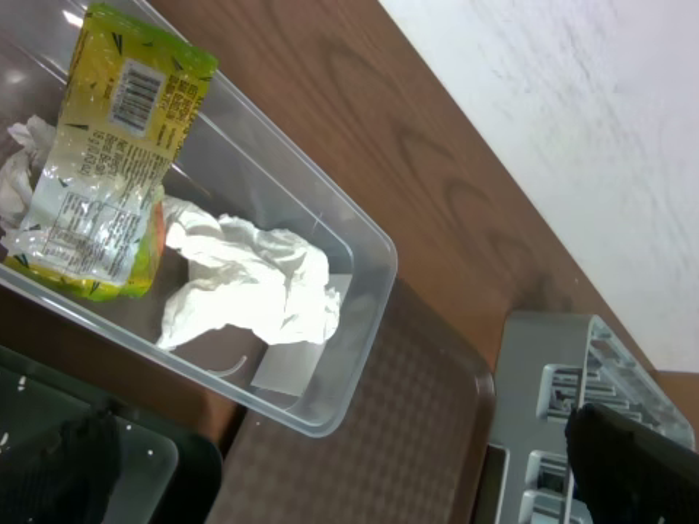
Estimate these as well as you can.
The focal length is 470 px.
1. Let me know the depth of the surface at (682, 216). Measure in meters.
0.60 m
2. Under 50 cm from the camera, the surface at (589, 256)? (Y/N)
N
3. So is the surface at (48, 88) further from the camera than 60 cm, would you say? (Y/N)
N
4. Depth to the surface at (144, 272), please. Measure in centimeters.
25 cm
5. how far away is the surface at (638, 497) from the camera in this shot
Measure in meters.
0.07 m
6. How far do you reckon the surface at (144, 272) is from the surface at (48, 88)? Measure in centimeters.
12 cm
